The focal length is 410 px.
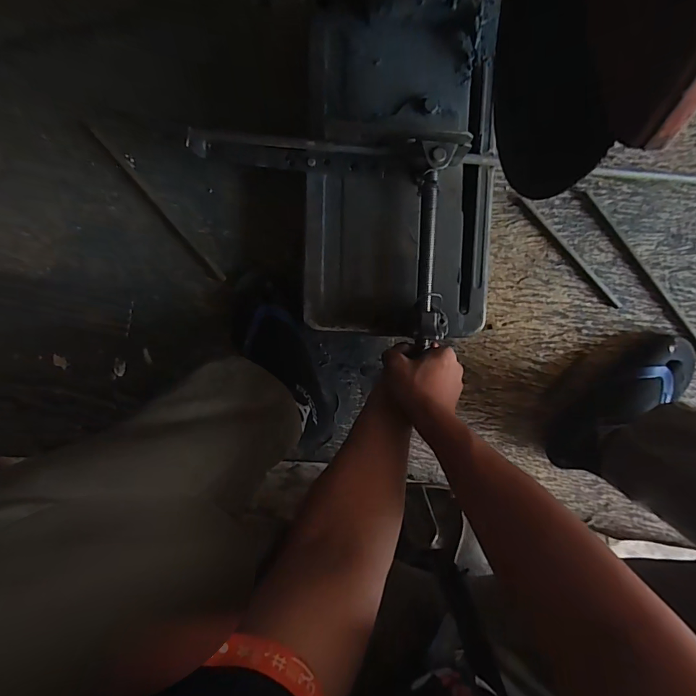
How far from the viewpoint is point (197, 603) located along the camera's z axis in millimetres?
338

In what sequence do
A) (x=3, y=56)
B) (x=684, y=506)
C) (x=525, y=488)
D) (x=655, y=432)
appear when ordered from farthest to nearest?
(x=3, y=56)
(x=655, y=432)
(x=684, y=506)
(x=525, y=488)

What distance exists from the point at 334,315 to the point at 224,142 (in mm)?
271

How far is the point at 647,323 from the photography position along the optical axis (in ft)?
2.054

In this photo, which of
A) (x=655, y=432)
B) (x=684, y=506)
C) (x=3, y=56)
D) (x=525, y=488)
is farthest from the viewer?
(x=3, y=56)

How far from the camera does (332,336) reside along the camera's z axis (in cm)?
62.7

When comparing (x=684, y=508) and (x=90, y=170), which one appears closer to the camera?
(x=684, y=508)

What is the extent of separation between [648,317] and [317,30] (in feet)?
2.043

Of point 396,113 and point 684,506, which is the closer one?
point 684,506

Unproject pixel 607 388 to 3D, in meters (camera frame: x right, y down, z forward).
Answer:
(0.389, 0.060, 0.616)

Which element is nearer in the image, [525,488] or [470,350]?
[525,488]

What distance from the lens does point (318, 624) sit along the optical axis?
0.258 metres

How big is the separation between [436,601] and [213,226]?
55.7 cm

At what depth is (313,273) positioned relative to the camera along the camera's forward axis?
55.8cm

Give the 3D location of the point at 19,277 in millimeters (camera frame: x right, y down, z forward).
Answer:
(-471, -101, 590)

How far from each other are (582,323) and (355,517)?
19.22 inches

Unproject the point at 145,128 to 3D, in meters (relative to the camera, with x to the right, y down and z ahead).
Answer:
(-0.293, -0.318, 0.596)

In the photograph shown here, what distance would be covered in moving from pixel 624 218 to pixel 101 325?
2.612ft

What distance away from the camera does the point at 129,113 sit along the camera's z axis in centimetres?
58.9

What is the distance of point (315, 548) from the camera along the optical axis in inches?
12.09

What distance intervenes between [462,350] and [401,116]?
0.339 metres

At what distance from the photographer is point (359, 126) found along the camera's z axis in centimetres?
51.3

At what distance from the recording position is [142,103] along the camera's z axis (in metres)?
0.591
